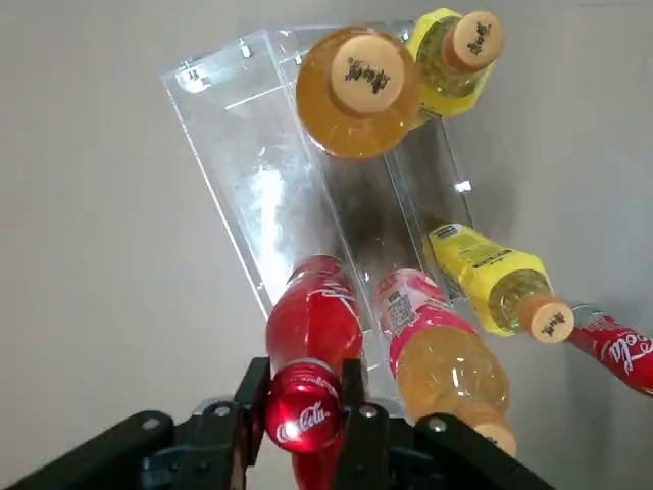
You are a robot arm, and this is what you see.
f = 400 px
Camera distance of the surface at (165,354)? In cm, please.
50.2 cm
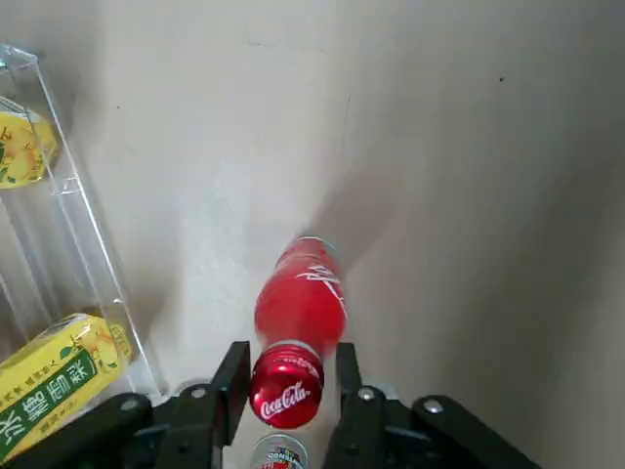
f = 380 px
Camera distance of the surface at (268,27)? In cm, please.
28.6 cm
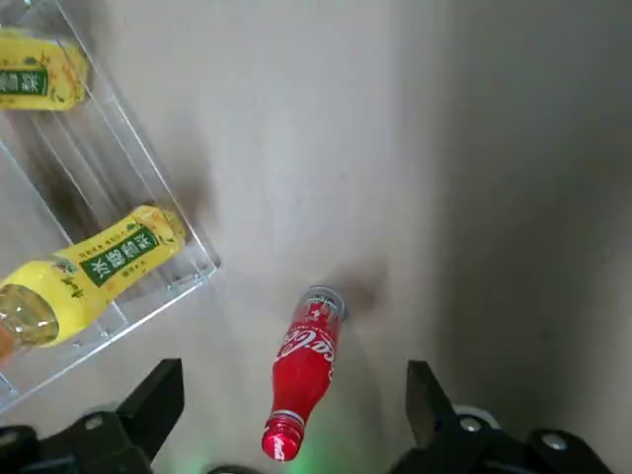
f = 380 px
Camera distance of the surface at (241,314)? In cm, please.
45.4 cm
